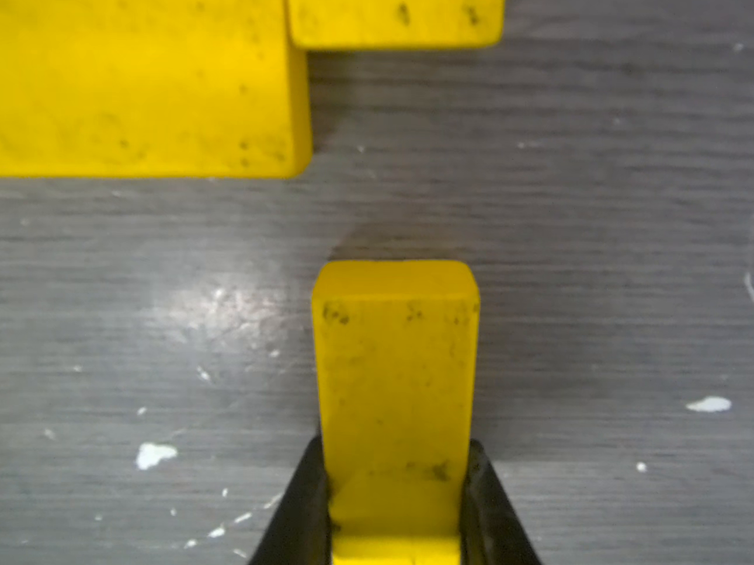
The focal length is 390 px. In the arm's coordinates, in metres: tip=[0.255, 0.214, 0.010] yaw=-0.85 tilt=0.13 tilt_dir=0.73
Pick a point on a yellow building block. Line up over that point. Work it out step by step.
Yellow building block: pixel (73, 53)
Going straight down, the gripper lands at: (418, 457)
Offset right in the picture ~ -0.046 m
Offset up in the picture ~ 0.083 m
Picture right, in the arm's axes = (cos(yaw), sin(yaw)) = (cos(-0.85), sin(-0.85)) = (0.660, -0.751)
Picture up, in the arm's axes = (-sin(yaw), cos(yaw)) = (0.751, 0.660)
Move = offset right * picture right + offset up * picture up = -0.046 * (0.660, -0.751) + 0.083 * (0.751, 0.660) = (0.032, 0.089) m
Goal = tip + move = (0.255, 0.214) + (0.032, 0.089) = (0.287, 0.303) m
Length of the move = sqrt(0.032**2 + 0.089**2) = 0.095 m
Lined up before moving (within 0.02 m)? 0.095 >= 0.02, so no
